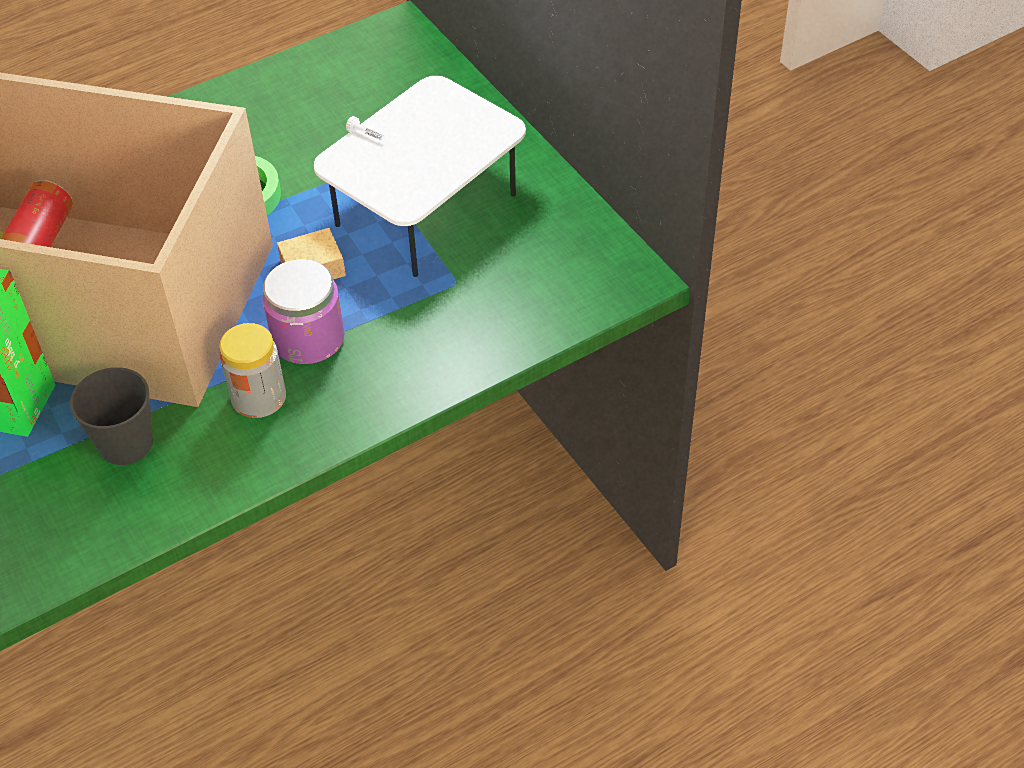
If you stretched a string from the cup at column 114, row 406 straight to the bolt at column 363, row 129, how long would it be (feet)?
That's roughly 1.5 ft.
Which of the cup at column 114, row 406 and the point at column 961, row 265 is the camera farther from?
The point at column 961, row 265 is the farther one.
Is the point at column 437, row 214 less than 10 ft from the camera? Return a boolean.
True
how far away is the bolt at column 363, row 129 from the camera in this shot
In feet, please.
I'd estimate 6.1 ft.
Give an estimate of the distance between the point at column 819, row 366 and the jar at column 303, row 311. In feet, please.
The distance is about 3.7 ft.
